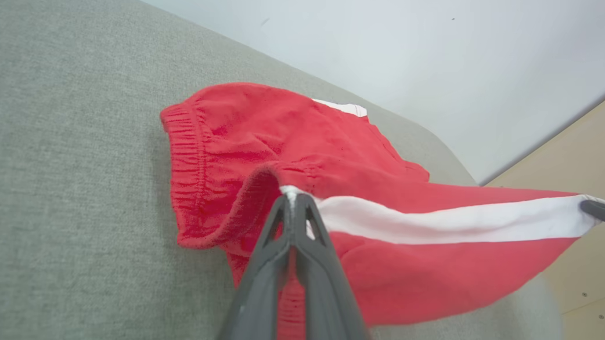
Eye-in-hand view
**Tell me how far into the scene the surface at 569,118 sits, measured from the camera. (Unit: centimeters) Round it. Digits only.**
107

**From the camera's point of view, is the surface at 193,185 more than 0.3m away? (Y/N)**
N

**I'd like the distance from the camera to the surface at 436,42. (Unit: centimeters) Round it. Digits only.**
68

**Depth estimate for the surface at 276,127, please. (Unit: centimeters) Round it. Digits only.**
25

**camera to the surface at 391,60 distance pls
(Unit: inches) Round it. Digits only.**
27

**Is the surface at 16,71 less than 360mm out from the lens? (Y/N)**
Y

